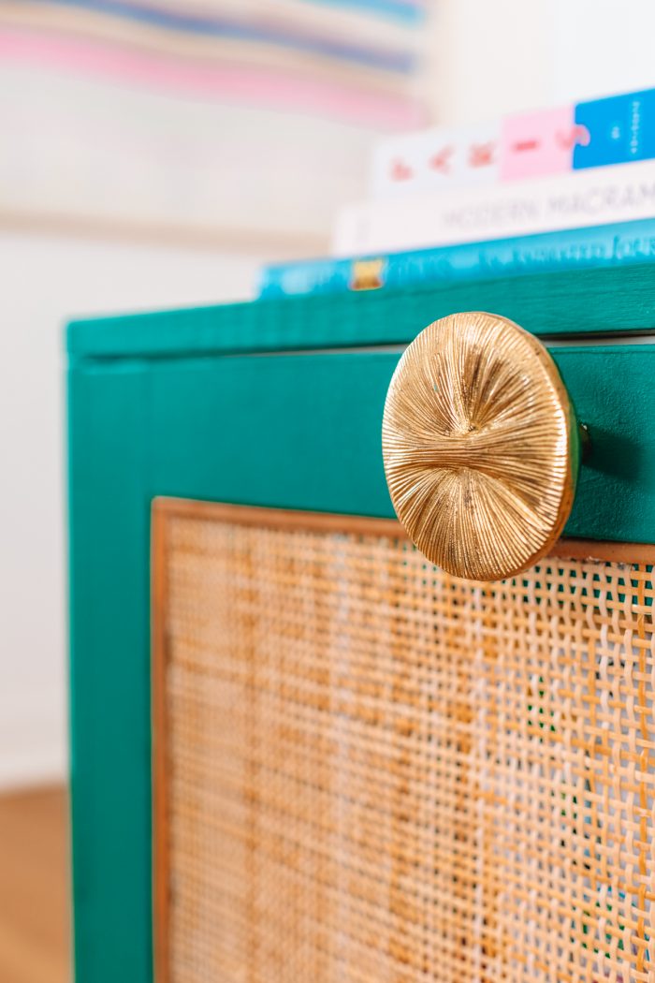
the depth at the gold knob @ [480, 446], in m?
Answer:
0.29 metres
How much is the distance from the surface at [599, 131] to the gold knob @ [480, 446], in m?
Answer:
0.12 metres
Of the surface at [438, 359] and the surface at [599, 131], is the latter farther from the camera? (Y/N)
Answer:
Y
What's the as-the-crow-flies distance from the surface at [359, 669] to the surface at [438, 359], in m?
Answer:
0.09 metres
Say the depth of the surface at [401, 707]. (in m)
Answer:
0.35 metres
